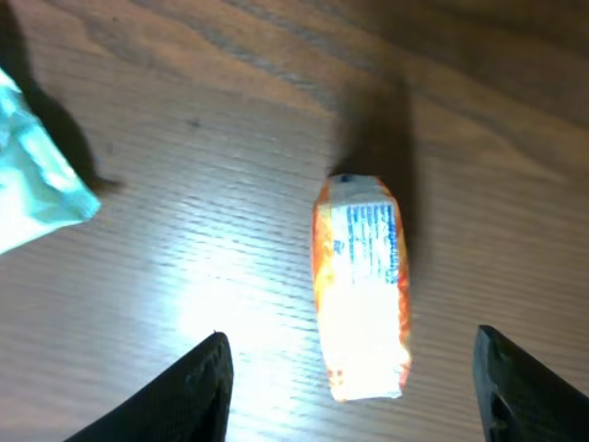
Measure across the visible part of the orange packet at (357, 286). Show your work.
Physical span ~ 2.9 cm
Edge pixels: (315, 290), (408, 283)
Apparent span = sqrt((408 - 315)**2 + (290 - 283)**2) = 93 px
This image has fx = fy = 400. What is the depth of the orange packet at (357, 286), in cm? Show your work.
Distance = focal length * physical span / apparent span = 400 * 2.9 / 93 = 12.5 cm
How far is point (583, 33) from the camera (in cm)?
15.8
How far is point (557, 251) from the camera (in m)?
0.18
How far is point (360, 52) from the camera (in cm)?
15.9
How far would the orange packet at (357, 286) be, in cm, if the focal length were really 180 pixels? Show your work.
Distance = focal length * physical span / apparent span = 180 * 2.9 / 93 = 5.6 cm
